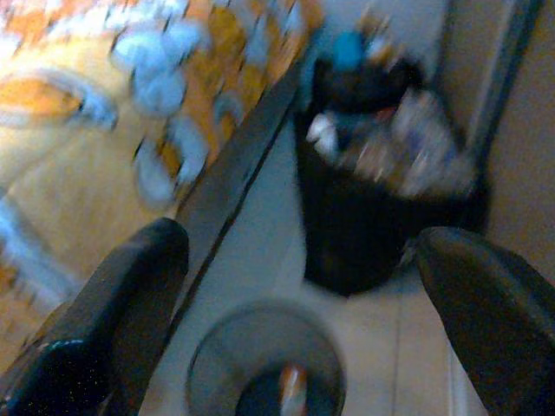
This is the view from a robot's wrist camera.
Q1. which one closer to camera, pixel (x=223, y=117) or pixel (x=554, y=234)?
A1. pixel (x=554, y=234)

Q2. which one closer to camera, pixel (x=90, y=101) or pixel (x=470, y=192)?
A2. pixel (x=90, y=101)

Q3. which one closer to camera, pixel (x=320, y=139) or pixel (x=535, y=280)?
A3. pixel (x=535, y=280)

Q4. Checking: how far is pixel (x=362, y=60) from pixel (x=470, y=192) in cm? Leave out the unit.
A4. 63.4

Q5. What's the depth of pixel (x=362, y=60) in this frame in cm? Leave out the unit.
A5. 115.6

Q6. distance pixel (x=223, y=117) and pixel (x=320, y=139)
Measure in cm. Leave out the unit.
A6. 24.6

